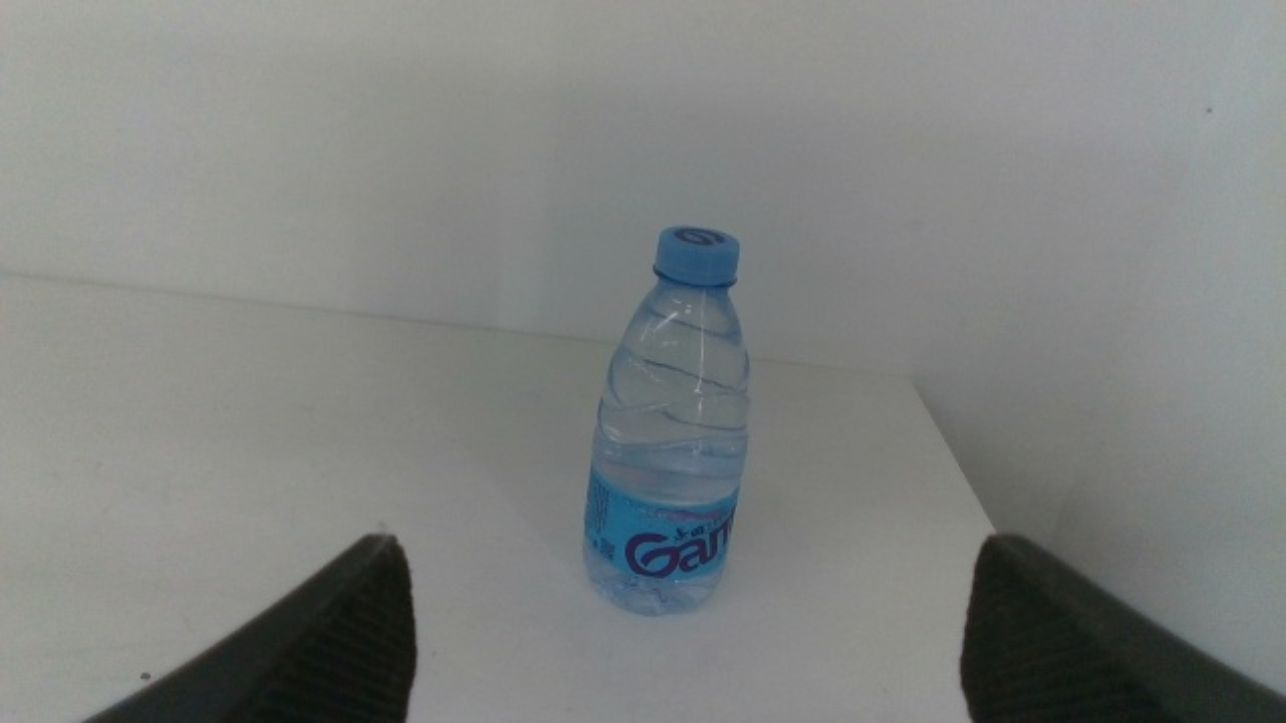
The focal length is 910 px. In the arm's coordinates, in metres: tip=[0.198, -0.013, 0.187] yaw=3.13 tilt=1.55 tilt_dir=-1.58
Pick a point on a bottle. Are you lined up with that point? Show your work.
Bottle: pixel (668, 462)
Spot straight below the gripper: below the image
Error right in the image ≈ 0.013 m
Error up in the image ≈ 0.220 m
Image right, in the arm's axes = (cos(yaw), sin(yaw)) = (cos(3.13), sin(3.13)) = (-1.000, 0.012)
Image up, in the arm's axes = (-sin(yaw), cos(yaw)) = (-0.012, -1.000)
Move = error right × image right + error up × image up = 0.013 × (-1.000, 0.012) + 0.220 × (-0.012, -1.000) = (-0.016, -0.220) m
Target = tip + move = (0.198, -0.013) + (-0.016, -0.220) = (0.182, -0.233) m
Distance to move = √((-0.016)² + (-0.220)²) = 0.221 m
Lined up (within 0.02 m)? 0.221 ≥ 0.02, so no
